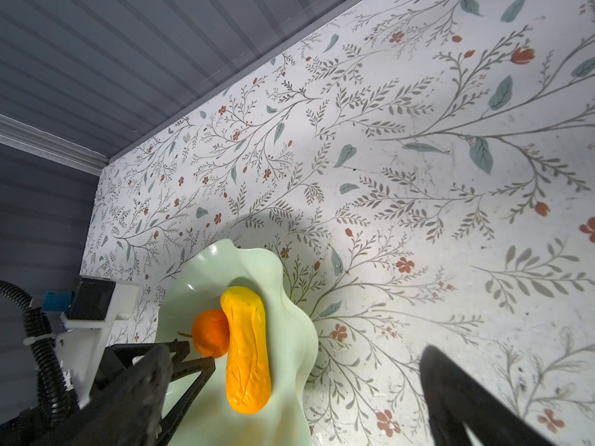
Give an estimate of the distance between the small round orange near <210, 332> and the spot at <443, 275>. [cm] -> 24.6 cm.
